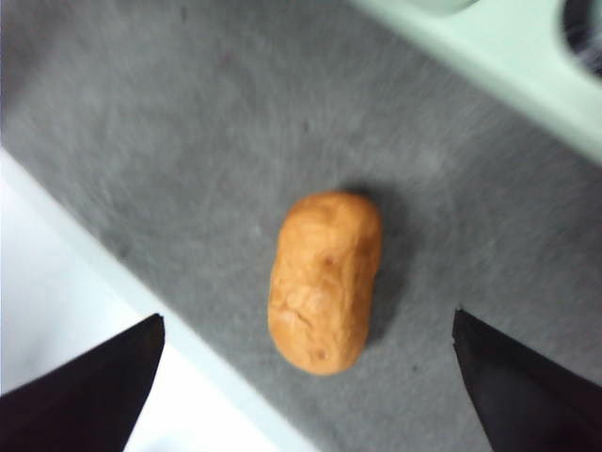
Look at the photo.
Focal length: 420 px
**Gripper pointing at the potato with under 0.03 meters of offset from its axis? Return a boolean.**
True

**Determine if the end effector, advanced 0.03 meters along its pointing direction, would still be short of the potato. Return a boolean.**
True

